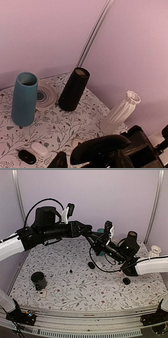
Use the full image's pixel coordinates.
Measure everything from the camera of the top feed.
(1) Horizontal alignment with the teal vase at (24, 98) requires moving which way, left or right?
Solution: Left.
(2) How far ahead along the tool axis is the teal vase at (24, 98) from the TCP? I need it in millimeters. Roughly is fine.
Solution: ~263 millimeters.
